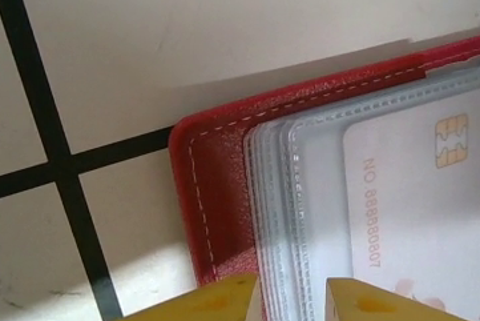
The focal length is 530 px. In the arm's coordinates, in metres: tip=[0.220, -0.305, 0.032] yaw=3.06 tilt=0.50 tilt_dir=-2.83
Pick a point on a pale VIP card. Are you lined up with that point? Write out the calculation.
Pale VIP card: pixel (440, 173)
Where the gripper would land: (264, 265)
Offset right in the image ≈ 0.041 m
Offset up in the image ≈ 0.013 m
Image right, in the arm's axes = (cos(yaw), sin(yaw)) = (cos(3.06), sin(3.06)) = (-0.997, 0.082)
Image up, in the arm's axes = (-sin(yaw), cos(yaw)) = (-0.082, -0.997)
Move = offset right × image right + offset up × image up = 0.041 × (-0.997, 0.082) + 0.013 × (-0.082, -0.997) = (-0.042, -0.010) m
Target = tip + move = (0.220, -0.305) + (-0.042, -0.010) = (0.178, -0.315) m
Distance to move = √((-0.042)² + (-0.010)²) = 0.043 m
Lined up (within 0.02 m)? 0.043 ≥ 0.02, so no
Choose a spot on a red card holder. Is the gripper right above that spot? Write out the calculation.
Red card holder: pixel (206, 143)
Where the gripper would land: (264, 265)
Offset right in the image ≈ -0.009 m
Offset up in the image ≈ 0.025 m
Image right, in the arm's axes = (cos(yaw), sin(yaw)) = (cos(3.06), sin(3.06)) = (-0.997, 0.082)
Image up, in the arm's axes = (-sin(yaw), cos(yaw)) = (-0.082, -0.997)
Move = offset right × image right + offset up × image up = -0.009 × (-0.997, 0.082) + 0.025 × (-0.082, -0.997) = (0.007, -0.026) m
Target = tip + move = (0.220, -0.305) + (0.007, -0.026) = (0.227, -0.331) m
Distance to move = √(0.007² + (-0.026)²) = 0.027 m
Lined up (within 0.02 m)? 0.027 ≥ 0.02, so no
